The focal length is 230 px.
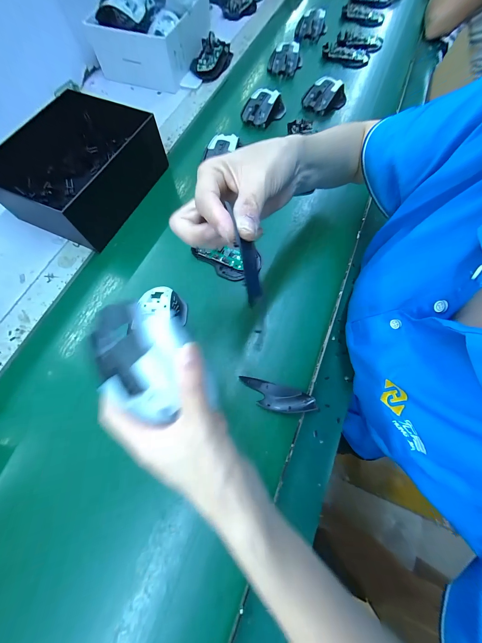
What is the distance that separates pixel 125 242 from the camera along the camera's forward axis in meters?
0.417

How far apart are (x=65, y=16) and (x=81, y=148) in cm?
32.1

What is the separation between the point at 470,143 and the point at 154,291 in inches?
14.73

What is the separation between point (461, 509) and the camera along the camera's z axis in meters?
0.191

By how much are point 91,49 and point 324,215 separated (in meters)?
0.663

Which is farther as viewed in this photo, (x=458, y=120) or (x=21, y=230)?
(x=21, y=230)

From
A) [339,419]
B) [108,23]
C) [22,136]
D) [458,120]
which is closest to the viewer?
[458,120]

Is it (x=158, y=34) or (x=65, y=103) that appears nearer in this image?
(x=65, y=103)

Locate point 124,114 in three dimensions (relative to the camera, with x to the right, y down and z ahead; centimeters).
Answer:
(-19.7, -35.1, 39.5)

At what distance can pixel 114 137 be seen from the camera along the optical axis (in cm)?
43.5

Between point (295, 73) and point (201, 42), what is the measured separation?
0.236 m

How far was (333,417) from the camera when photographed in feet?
0.996

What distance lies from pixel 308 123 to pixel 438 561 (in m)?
1.442

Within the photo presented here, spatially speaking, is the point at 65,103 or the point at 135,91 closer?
the point at 65,103

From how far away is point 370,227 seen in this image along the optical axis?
43.3cm

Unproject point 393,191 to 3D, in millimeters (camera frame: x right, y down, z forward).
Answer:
(177, -151, 272)

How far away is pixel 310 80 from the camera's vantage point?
1.855ft

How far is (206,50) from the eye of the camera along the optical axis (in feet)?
1.794

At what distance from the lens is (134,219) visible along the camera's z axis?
425mm

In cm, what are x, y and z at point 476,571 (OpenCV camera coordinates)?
(17.7, 18.9, 17.6)

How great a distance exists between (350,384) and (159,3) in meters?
0.827

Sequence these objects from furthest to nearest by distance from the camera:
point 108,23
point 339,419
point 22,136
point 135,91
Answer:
point 135,91 > point 108,23 > point 22,136 > point 339,419

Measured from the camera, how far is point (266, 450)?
0.964 ft
